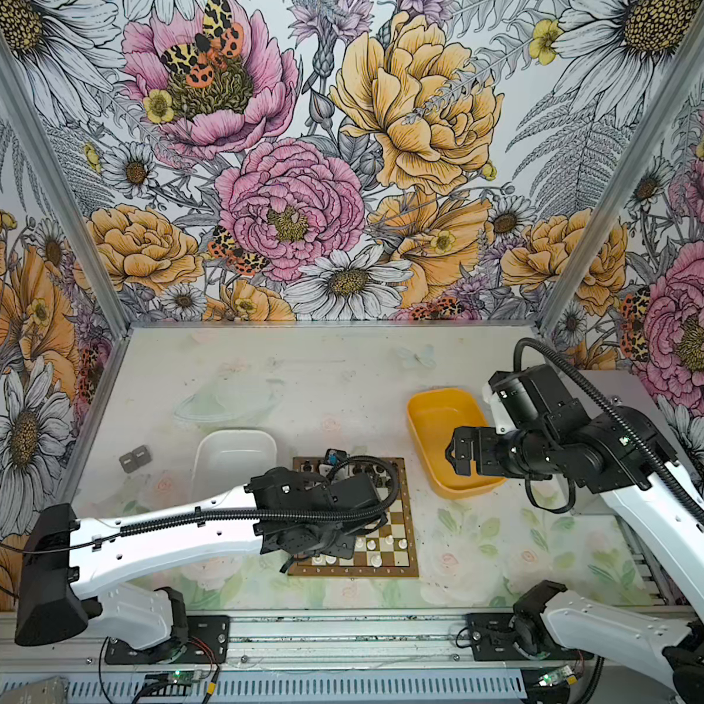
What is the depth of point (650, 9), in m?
0.752
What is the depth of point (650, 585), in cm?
82.7
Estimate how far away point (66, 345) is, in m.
1.024
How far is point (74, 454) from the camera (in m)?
1.033
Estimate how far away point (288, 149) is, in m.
0.930
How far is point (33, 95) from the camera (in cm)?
84.1
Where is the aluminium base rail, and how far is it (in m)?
(261, 640), 0.766 m
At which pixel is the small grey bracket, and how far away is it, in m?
(141, 456), 0.960 m
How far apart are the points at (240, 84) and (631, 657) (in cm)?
105.9
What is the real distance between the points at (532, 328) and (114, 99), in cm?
115.7
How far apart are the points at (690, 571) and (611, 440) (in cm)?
13.2
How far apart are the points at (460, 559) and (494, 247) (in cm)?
72.7
